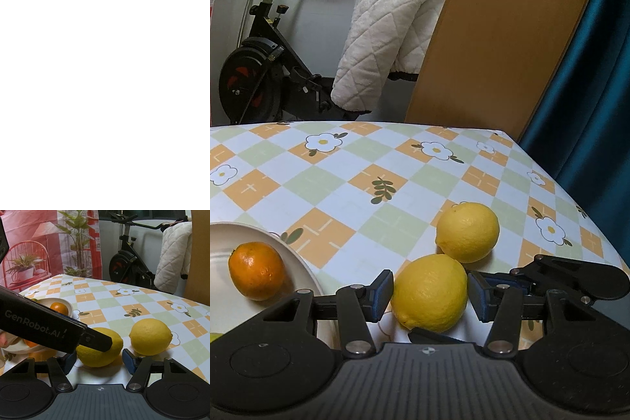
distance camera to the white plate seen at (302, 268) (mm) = 161
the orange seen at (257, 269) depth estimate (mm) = 131
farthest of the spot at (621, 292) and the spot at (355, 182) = spot at (355, 182)
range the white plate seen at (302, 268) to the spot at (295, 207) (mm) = 95
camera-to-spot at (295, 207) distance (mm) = 231
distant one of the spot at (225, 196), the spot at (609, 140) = spot at (609, 140)
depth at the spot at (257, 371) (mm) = 40
